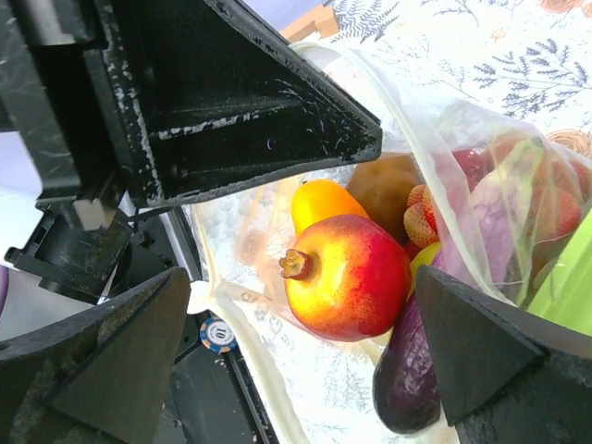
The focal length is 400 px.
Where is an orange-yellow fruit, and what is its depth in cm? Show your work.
Location: (423, 236)
Edges: (410, 208), (427, 245)
Size in the image = sqrt((427 - 410)**2 + (245 - 208)**2) = 41 px
Physical size ~ 2.8 cm
Depth = focal length * physical size / size in the image = 400 * 2.8 / 41 = 27.3 cm
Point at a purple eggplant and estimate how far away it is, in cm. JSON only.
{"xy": [407, 400], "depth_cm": 19.2}
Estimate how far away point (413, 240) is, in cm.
28.4
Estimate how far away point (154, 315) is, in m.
0.115
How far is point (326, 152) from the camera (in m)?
0.140
